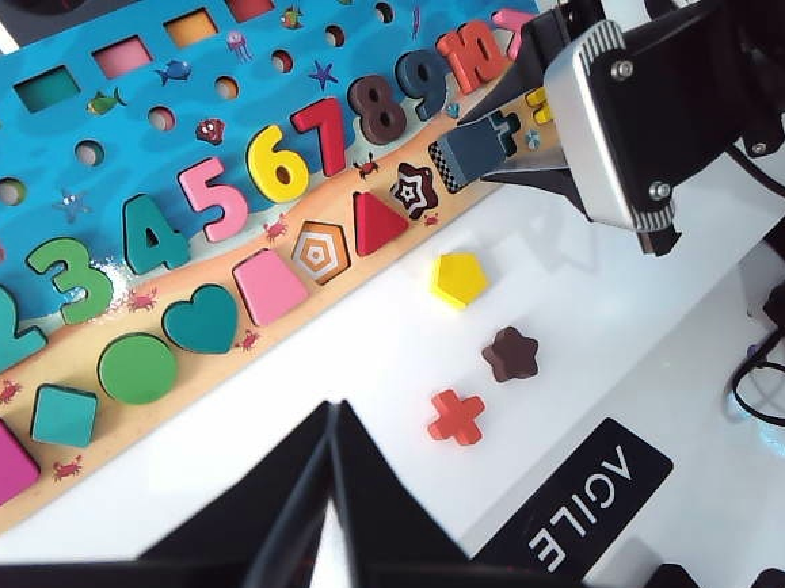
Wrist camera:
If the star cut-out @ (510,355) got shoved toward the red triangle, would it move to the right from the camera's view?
no
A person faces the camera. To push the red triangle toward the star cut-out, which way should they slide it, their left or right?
left
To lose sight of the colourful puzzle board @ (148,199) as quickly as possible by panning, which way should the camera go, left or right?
right
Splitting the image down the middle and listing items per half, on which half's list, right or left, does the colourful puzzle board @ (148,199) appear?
left
